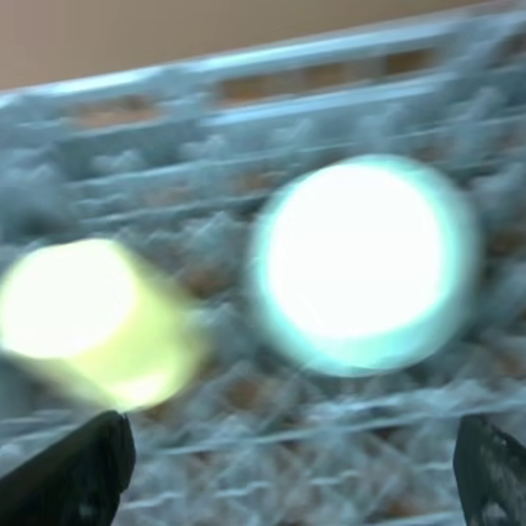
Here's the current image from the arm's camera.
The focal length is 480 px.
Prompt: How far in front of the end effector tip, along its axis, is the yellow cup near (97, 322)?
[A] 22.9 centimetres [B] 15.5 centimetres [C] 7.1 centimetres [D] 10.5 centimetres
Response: D

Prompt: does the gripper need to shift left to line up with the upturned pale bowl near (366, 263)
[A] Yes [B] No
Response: B

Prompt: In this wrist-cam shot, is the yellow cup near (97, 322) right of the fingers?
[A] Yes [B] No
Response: B

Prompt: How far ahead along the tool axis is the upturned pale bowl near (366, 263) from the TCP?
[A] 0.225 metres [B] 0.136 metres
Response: B

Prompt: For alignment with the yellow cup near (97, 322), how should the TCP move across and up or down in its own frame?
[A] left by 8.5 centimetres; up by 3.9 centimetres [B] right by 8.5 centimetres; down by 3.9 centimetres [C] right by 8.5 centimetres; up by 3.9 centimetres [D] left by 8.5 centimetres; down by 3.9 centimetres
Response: D

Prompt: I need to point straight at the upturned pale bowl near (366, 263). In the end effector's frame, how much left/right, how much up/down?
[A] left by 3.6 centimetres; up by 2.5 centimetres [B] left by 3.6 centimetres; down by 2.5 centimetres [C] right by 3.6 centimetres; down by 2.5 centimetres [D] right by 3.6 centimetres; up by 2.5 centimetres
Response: C

